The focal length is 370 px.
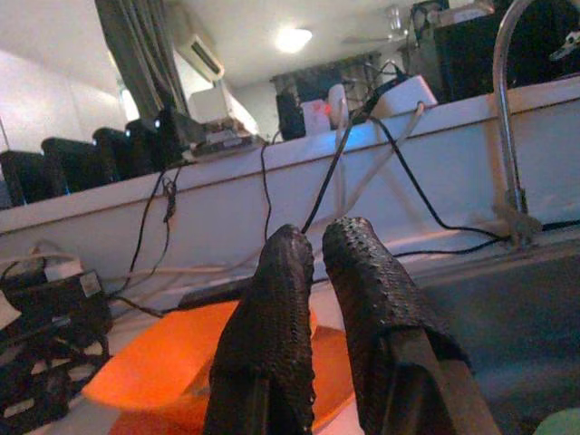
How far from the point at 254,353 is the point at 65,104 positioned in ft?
3.714

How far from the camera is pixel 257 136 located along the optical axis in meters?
0.536

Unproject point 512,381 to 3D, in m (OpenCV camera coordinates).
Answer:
(0.290, 0.219, 0.484)

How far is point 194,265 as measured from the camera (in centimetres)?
60.7

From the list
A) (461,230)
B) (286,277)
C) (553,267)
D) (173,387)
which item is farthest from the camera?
(461,230)

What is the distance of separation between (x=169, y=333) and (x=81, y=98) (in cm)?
93.8

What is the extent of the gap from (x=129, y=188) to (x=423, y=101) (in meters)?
0.471

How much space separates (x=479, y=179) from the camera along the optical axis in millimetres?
565

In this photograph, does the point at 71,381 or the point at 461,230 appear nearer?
the point at 71,381

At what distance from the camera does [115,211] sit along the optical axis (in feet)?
1.992

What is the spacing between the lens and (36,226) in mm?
623

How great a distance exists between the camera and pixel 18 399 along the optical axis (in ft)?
1.185

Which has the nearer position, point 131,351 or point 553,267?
point 131,351

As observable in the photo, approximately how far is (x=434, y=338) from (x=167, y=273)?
1.983 feet

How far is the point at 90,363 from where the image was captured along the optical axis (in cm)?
45.5

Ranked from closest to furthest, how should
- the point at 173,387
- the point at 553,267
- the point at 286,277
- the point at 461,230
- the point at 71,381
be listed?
1. the point at 286,277
2. the point at 173,387
3. the point at 71,381
4. the point at 553,267
5. the point at 461,230

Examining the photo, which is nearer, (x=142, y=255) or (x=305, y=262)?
(x=305, y=262)

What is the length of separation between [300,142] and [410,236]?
231 mm

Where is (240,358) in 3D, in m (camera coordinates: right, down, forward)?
(-0.009, 0.023, 0.060)

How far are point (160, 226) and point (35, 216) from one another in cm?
21.6

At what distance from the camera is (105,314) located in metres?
0.584

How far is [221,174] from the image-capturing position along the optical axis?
1.880 ft

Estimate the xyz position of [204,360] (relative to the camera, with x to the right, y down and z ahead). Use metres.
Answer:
(-0.092, 0.146, 0.372)
